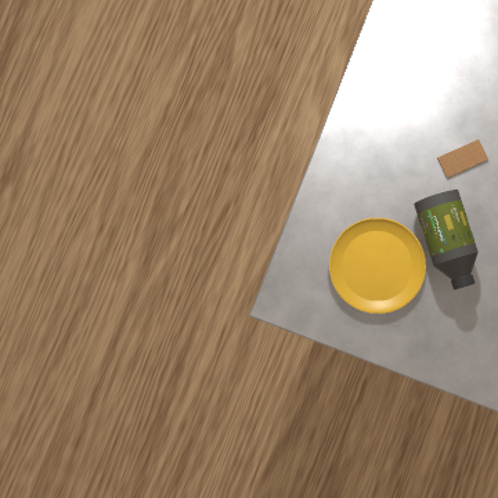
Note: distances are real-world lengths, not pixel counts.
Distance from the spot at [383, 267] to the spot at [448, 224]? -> 11.3 cm.
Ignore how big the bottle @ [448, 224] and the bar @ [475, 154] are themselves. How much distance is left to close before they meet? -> 2.6 cm.
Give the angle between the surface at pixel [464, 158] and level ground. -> 0 degrees.
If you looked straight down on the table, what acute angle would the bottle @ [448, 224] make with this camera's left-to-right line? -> 74 degrees.
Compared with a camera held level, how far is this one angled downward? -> 82 degrees.
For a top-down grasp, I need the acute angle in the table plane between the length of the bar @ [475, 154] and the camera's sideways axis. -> 24 degrees.
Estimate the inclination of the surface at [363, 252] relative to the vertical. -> 90 degrees.
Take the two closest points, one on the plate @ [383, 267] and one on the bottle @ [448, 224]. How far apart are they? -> 0.9 cm.
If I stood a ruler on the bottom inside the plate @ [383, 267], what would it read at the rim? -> 0.9 cm.
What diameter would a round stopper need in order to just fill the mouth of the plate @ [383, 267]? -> 12.8 cm.
